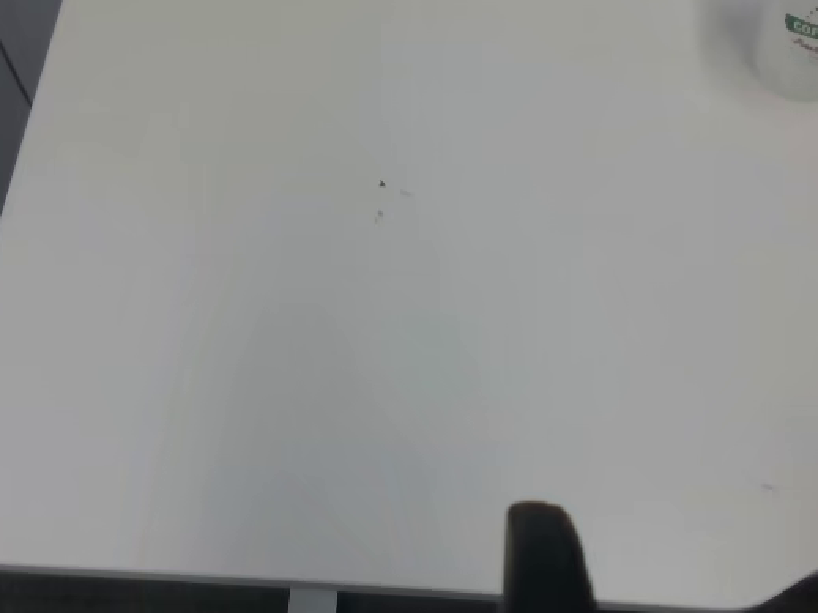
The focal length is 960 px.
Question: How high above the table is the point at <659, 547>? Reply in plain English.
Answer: It's 0 millimeters up.

